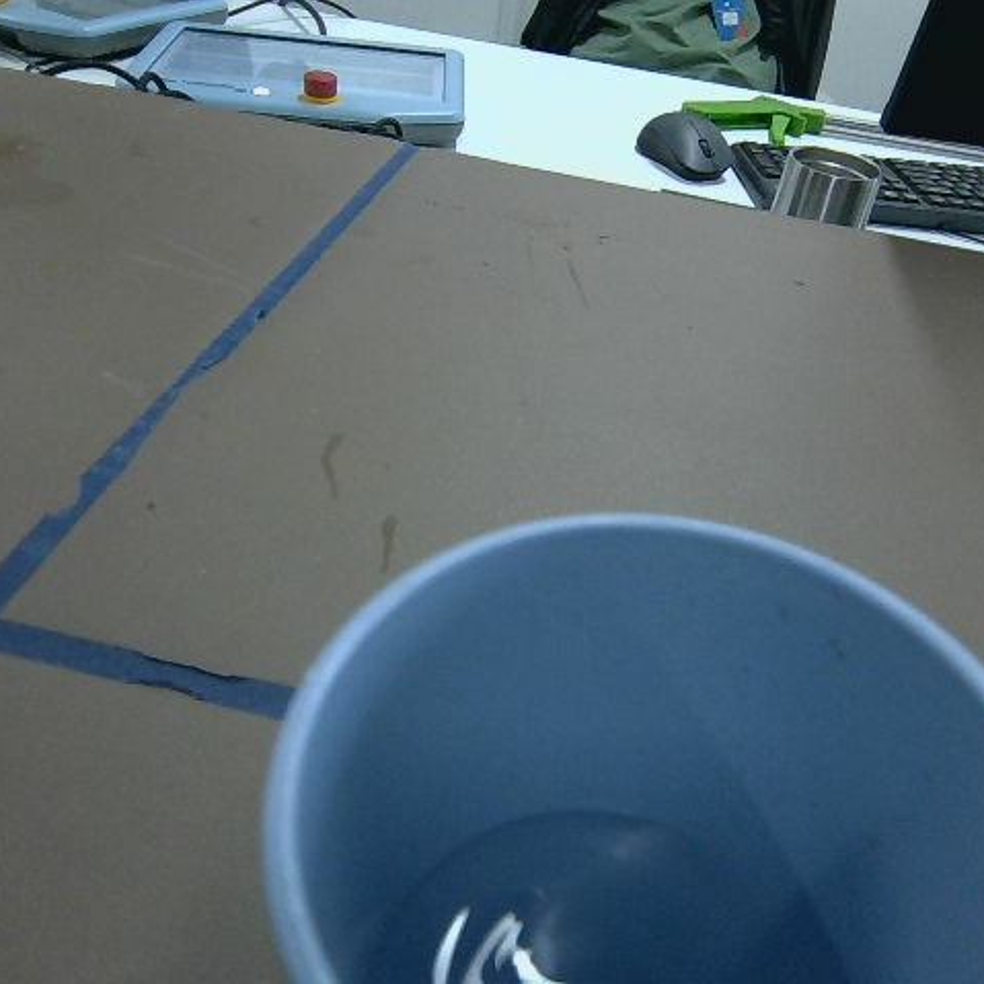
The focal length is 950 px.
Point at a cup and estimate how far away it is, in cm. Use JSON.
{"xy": [826, 183], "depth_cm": 55.2}
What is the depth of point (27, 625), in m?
0.24
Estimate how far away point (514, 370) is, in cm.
37.2
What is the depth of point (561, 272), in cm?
44.7
